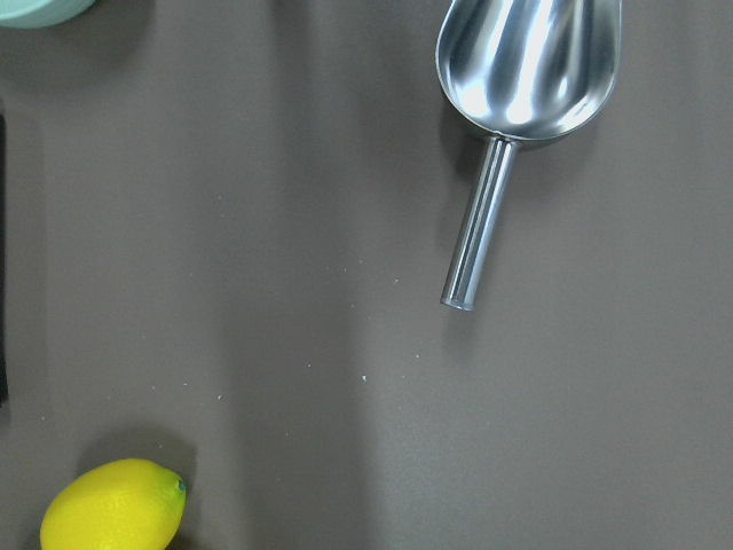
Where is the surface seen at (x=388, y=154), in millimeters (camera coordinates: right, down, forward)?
(13, -76, 335)

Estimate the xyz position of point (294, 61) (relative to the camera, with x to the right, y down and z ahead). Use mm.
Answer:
(-47, -135, 338)

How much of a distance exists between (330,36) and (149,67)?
0.396 feet

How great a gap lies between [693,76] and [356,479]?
326 millimetres

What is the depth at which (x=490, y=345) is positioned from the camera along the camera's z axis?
1.100 feet

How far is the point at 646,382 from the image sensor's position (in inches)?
12.92

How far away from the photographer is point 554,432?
0.334 m

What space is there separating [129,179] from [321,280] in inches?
5.67

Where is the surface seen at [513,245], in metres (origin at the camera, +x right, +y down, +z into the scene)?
(0.091, -0.017, 0.331)

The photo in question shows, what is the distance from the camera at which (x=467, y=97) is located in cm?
29.9

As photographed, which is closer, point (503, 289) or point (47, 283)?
point (503, 289)

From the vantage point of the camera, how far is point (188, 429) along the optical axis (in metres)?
0.355

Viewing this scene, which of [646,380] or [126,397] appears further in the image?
[126,397]

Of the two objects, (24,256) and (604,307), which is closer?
(604,307)

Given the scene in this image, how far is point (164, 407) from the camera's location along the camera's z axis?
356 millimetres

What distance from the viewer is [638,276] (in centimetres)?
32.6

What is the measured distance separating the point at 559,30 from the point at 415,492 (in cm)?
29.4

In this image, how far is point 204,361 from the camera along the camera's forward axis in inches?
13.85

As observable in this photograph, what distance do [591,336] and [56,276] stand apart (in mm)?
353

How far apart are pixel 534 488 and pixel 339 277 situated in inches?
7.20

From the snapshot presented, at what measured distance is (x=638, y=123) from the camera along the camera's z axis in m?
0.322
